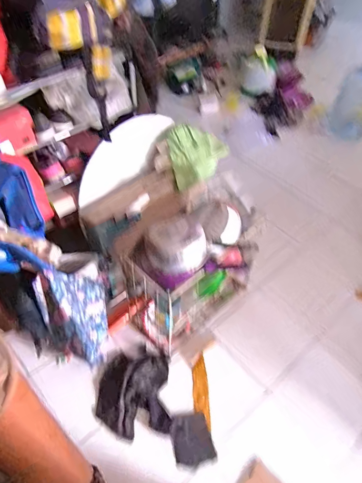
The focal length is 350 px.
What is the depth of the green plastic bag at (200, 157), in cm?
131.1
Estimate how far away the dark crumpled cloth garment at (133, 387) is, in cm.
118.9
